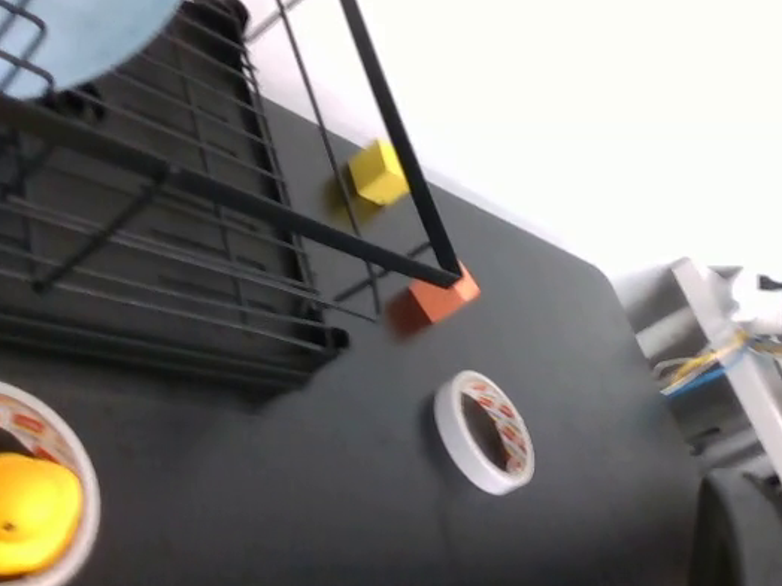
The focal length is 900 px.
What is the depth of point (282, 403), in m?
0.557
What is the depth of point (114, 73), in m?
0.561
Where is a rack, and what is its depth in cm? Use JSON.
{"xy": [84, 178], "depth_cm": 49.6}
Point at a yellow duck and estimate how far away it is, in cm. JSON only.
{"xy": [30, 498], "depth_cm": 34.5}
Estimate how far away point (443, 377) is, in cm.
73.3
